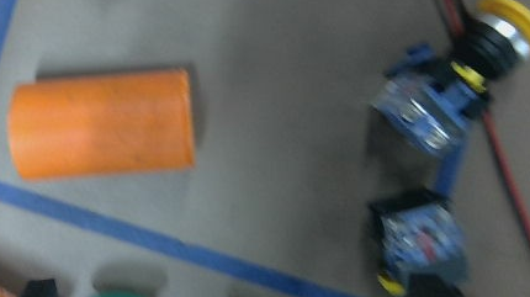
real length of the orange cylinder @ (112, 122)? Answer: It measures roughly 7.9 centimetres.
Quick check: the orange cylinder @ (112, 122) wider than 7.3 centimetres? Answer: no
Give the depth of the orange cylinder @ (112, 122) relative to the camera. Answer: I'd estimate 24.9 centimetres.
